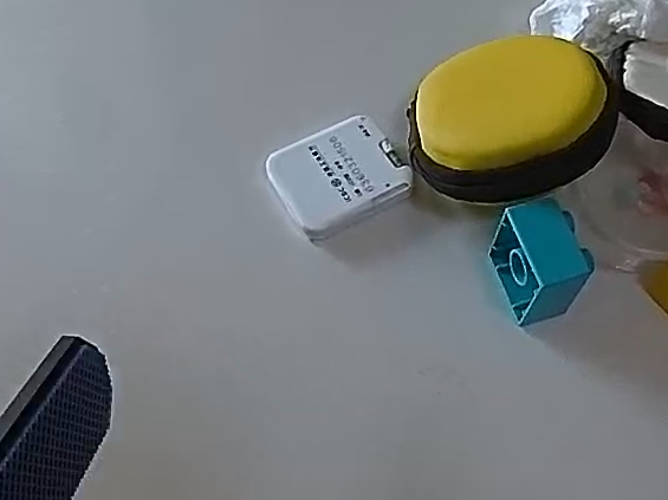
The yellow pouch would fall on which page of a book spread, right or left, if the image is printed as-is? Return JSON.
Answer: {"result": "right"}
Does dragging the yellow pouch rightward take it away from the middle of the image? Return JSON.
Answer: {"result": "yes"}
